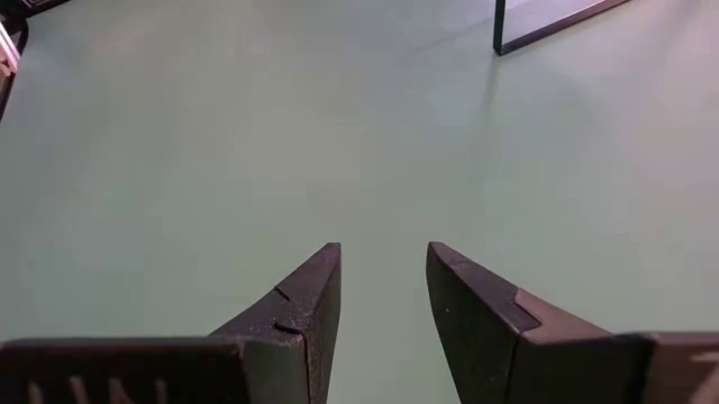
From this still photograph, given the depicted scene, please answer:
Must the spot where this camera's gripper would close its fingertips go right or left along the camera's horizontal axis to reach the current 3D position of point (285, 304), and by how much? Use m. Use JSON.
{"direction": "left", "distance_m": 0.024}

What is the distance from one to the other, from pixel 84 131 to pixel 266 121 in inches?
8.68

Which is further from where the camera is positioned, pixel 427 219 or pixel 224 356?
pixel 427 219

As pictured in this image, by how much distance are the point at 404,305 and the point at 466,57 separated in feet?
0.710

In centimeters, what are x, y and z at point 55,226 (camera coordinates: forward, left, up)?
(33.2, 28.0, -2.1)

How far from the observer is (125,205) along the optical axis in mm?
324

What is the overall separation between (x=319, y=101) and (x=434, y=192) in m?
0.140

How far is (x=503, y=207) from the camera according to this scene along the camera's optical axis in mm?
241

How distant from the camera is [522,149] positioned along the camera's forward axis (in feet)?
0.845

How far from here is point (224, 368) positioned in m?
0.034

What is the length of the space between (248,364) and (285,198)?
0.257 metres

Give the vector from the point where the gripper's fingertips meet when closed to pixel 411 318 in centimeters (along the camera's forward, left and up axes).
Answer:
(11.3, -2.1, -5.1)

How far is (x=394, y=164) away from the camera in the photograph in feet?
0.909

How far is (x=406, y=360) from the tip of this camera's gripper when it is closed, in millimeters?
127

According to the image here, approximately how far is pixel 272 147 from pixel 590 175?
24.1 centimetres

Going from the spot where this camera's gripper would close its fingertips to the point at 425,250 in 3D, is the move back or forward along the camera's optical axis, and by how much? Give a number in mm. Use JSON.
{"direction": "forward", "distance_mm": 130}

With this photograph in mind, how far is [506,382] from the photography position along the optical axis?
64 millimetres

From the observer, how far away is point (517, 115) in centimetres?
27.2

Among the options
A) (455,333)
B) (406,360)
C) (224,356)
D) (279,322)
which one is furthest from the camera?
(406,360)

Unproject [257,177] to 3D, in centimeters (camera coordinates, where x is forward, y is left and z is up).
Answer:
(30.2, 8.4, 2.1)

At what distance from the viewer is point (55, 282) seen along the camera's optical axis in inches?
11.85

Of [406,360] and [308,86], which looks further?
[308,86]

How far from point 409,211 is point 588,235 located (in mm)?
111

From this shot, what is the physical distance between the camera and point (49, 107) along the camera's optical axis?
430 millimetres

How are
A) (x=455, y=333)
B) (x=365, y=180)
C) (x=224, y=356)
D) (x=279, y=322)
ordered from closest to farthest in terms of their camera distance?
(x=224, y=356), (x=279, y=322), (x=455, y=333), (x=365, y=180)

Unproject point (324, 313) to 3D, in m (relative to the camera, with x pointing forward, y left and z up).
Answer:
(0.072, 0.007, -0.022)

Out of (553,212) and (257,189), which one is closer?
(553,212)
